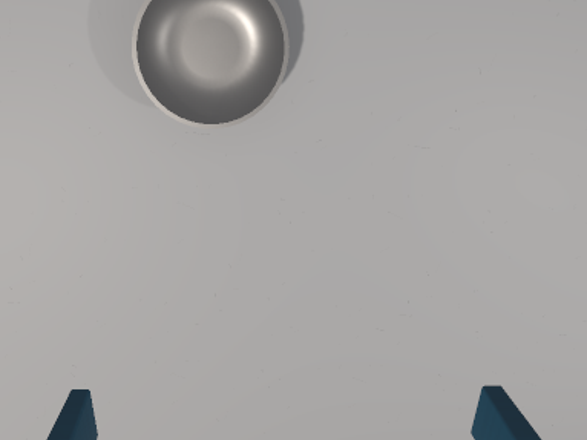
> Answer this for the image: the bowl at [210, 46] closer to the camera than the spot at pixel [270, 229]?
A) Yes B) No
A) Yes
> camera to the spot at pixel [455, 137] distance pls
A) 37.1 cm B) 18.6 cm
A) 37.1 cm
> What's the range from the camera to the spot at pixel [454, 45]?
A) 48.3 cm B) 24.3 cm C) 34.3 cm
C) 34.3 cm
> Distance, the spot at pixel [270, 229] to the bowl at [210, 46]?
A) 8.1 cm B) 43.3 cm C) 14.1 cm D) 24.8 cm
C) 14.1 cm
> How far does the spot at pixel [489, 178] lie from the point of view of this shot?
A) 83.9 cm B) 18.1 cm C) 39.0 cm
C) 39.0 cm
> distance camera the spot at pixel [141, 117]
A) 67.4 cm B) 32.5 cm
B) 32.5 cm
